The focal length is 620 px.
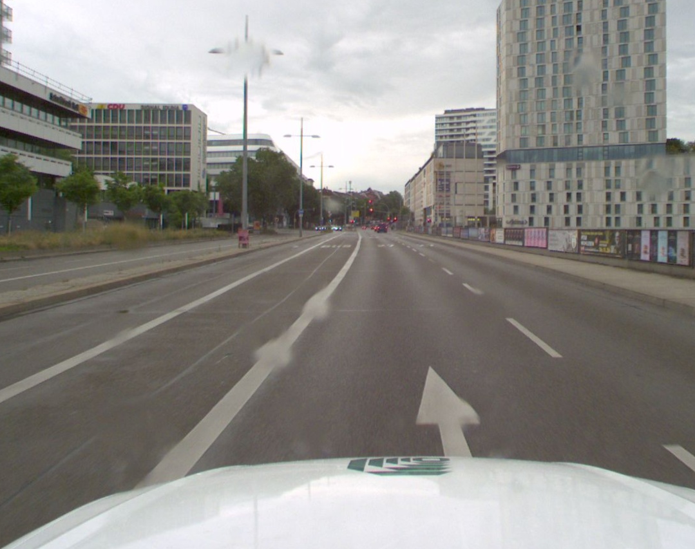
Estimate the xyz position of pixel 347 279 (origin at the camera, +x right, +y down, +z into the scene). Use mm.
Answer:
(69, 90, 17744)

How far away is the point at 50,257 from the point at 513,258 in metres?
26.6

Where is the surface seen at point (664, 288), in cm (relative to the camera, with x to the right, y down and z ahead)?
(655, 27, 1247)

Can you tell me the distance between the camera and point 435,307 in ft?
36.9

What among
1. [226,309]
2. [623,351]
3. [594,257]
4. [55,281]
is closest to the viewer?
[623,351]

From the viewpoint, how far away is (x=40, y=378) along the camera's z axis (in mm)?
6773

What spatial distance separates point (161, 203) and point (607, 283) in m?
57.9

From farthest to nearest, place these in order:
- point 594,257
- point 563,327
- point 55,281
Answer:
point 594,257 > point 55,281 > point 563,327

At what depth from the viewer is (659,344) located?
297 inches

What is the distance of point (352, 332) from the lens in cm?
904

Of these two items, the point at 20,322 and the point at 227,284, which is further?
the point at 227,284

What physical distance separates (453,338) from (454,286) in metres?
6.79

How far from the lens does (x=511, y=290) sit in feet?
45.6

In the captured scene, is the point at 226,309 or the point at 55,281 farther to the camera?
the point at 55,281

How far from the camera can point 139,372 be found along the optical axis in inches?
268

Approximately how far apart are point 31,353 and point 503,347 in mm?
5807

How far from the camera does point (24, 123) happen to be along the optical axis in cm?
7070

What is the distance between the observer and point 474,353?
7.29m

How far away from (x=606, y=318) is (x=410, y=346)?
12.4ft

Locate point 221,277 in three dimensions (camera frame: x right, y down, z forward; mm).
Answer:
(-3653, 36, 18973)

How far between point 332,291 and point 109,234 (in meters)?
38.1

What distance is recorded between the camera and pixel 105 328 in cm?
999

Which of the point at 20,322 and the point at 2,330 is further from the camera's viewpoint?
the point at 20,322
